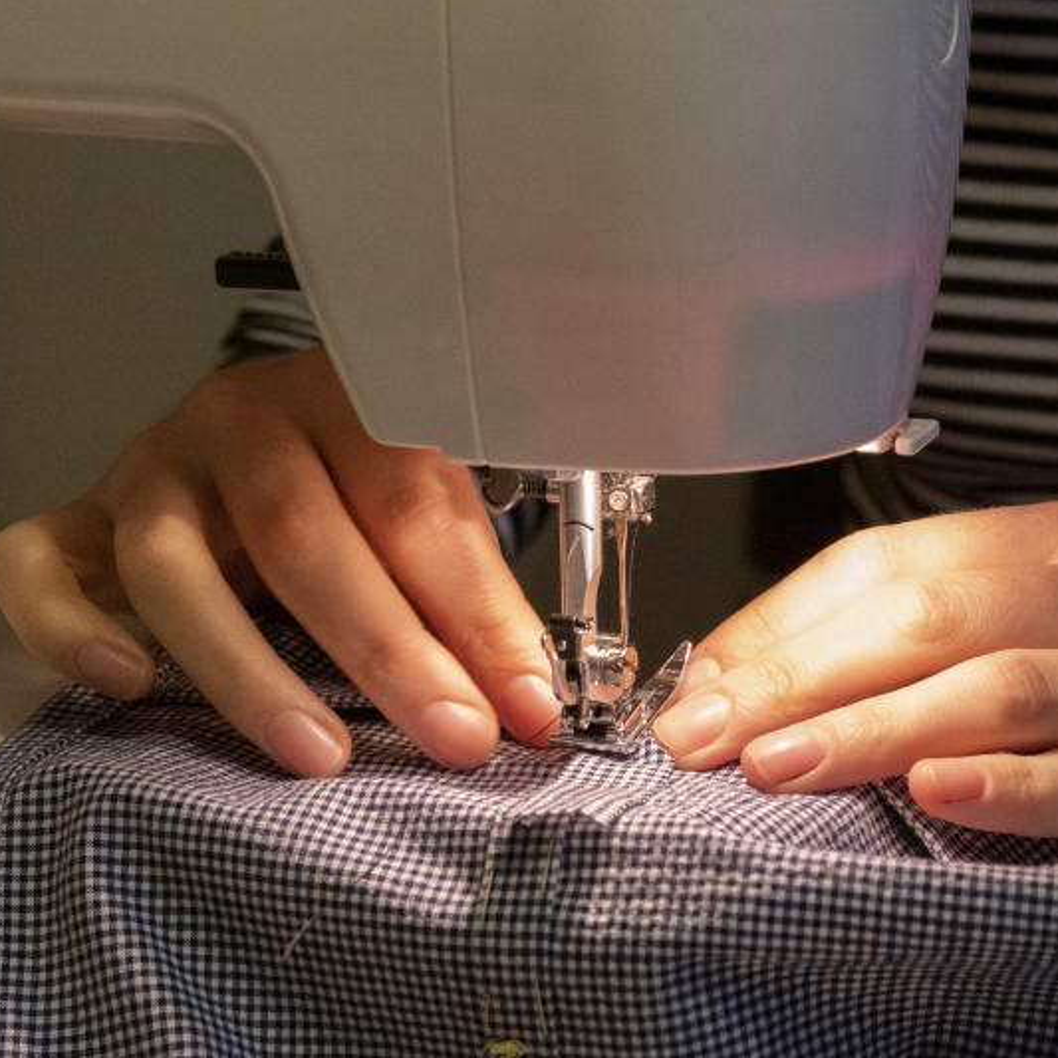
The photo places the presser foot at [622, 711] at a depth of 497 mm.
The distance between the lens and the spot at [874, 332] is 459 mm.
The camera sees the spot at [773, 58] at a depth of 432 mm.
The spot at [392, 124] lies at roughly 441 mm from the camera.
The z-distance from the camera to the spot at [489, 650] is 508 mm.
